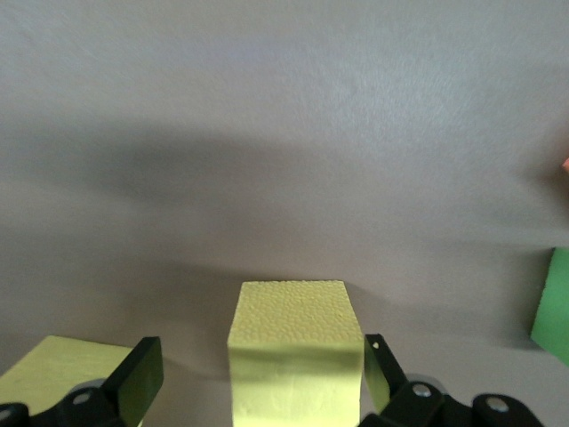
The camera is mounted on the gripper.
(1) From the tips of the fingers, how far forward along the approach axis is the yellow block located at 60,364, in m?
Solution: 0.028 m.
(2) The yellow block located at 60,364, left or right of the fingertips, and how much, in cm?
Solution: Left 11.8 cm.
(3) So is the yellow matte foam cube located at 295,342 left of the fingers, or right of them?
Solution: Right.
